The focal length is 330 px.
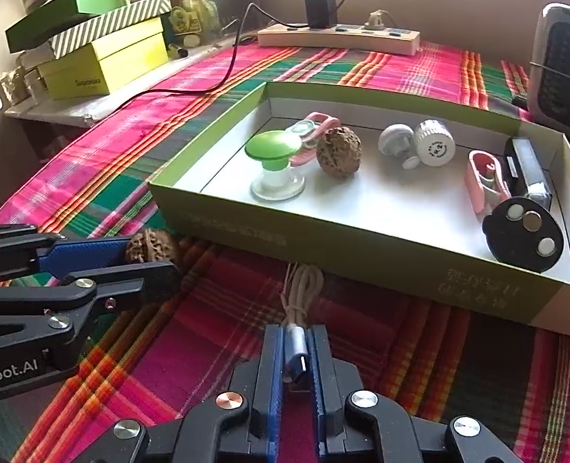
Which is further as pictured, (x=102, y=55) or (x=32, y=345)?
(x=102, y=55)

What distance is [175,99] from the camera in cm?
36.1

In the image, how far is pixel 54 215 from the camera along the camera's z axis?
0.765ft

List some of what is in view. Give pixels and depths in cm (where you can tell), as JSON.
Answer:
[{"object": "white cable", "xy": [301, 289]}, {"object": "box", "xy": [347, 261], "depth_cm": 14.3}, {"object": "walnut", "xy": [147, 245], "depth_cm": 14.5}]

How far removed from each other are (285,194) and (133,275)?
0.335ft

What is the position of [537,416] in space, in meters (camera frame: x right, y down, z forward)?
(0.106, 0.075, 0.092)

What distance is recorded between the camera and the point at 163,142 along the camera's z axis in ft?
0.932

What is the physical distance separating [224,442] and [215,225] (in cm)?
11.3

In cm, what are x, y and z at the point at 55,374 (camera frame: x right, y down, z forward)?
(-7.1, 4.3, 7.7)

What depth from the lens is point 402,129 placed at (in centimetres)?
19.9

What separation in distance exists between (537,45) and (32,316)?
39.4 centimetres

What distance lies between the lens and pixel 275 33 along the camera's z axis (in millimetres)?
472

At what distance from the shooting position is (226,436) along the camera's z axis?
0.223ft

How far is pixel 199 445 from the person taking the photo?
0.060m

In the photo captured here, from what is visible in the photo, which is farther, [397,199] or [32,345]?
[397,199]

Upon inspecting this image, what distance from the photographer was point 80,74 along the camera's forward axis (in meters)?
0.450

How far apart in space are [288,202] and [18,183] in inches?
44.47

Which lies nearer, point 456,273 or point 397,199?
point 456,273
